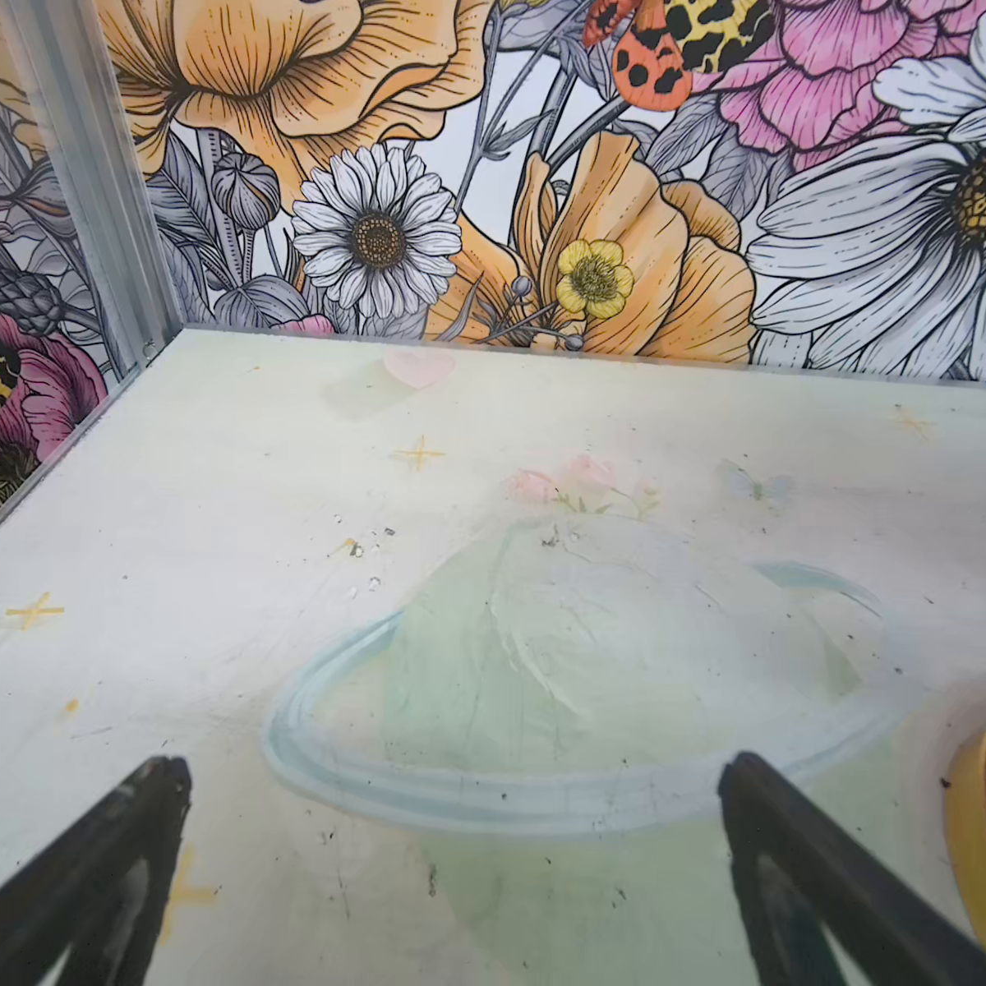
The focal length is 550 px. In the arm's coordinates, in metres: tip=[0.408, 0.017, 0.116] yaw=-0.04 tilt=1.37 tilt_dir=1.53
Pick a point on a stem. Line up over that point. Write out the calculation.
Stem: at (614, 108)
Spot straight below the gripper: (438, 971)
Error right in the image ≈ 0.106 m
Error up in the image ≈ 0.379 m
Image right, in the arm's axes = (cos(yaw), sin(yaw)) = (cos(-0.04), sin(-0.04)) = (0.999, -0.040)
Image up, in the arm's axes = (-sin(yaw), cos(yaw)) = (0.040, 0.999)
Move = error right × image right + error up × image up = 0.106 × (0.999, -0.040) + 0.379 × (0.040, 0.999) = (0.121, 0.374) m
Target = tip + move = (0.408, 0.017) + (0.121, 0.374) = (0.529, 0.391) m
Length of the move = √(0.121² + 0.374²) = 0.393 m
Lined up already (within 0.02 m)? 0.393 ≥ 0.02, so no
